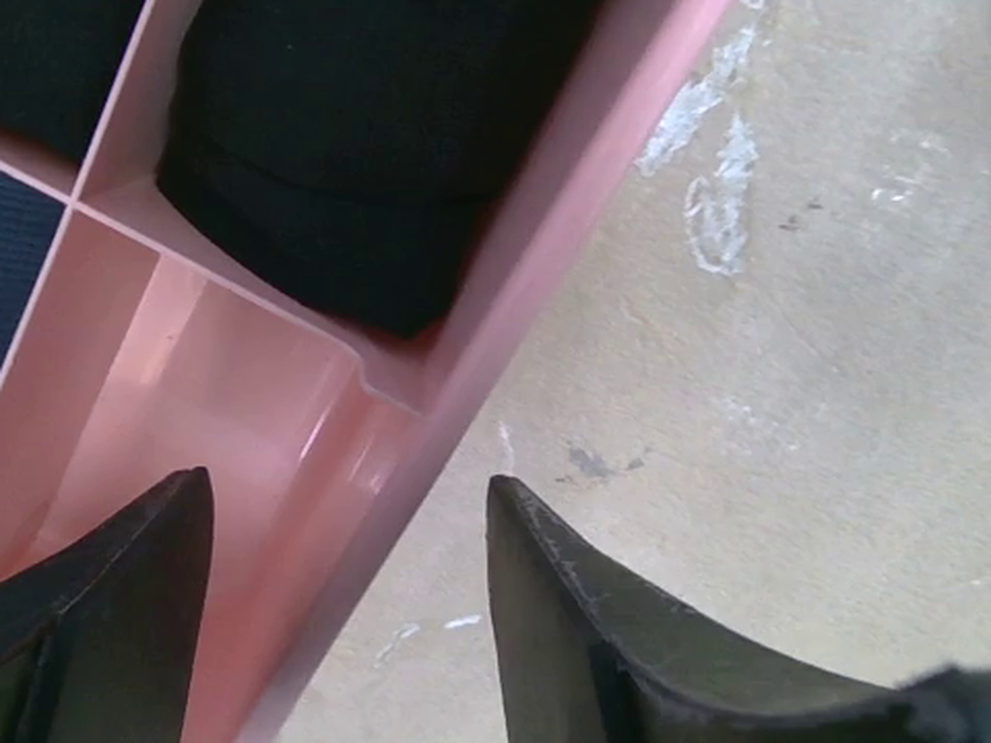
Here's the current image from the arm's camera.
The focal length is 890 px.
**If I poke the pink divided tray at pixel <176, 370> on its left side, will it slide toward the centre of the photo?**
yes

**Sliding the pink divided tray at pixel <176, 370> straight sideways out of the frame, which way is the longer trip, left or right?**
right

